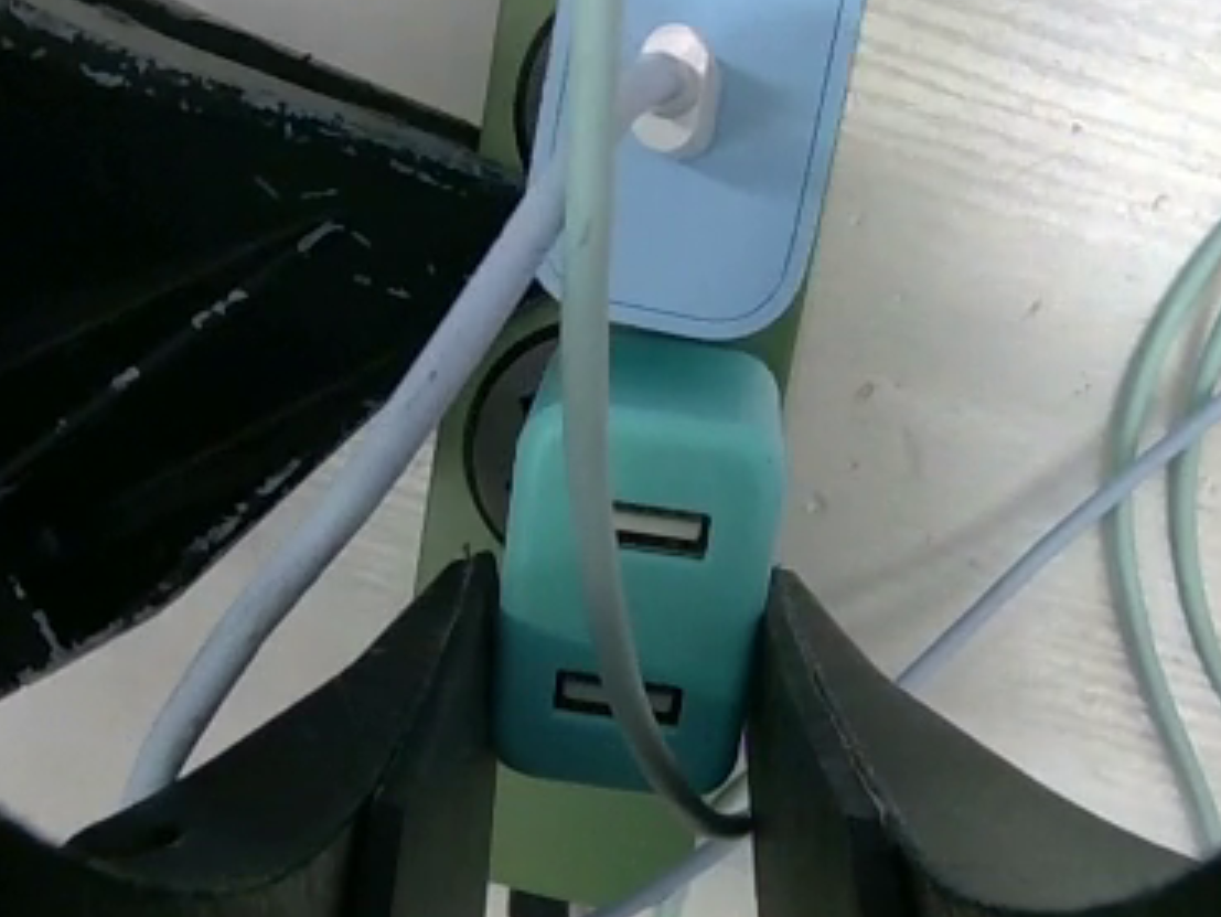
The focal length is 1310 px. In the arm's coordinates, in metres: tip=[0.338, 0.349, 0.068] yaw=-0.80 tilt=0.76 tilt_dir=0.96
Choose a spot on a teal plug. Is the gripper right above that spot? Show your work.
Teal plug: at (693, 408)
Where the gripper would land: (623, 601)
Offset right in the picture ≈ 0.010 m
Offset up in the picture ≈ 0.025 m
Picture right, in the arm's axes = (cos(yaw), sin(yaw)) = (cos(-0.80), sin(-0.80)) = (0.697, -0.717)
Picture up, in the arm's axes = (-sin(yaw), cos(yaw)) = (0.717, 0.697)
Move = offset right × picture right + offset up × picture up = 0.010 × (0.697, -0.717) + 0.025 × (0.717, 0.697) = (0.025, 0.010) m
Goal = tip + move = (0.338, 0.349) + (0.025, 0.010) = (0.363, 0.359) m
Distance to move = √(0.025² + 0.010²) = 0.027 m
Lined up (within 0.02 m)? 0.027 ≥ 0.02, so no
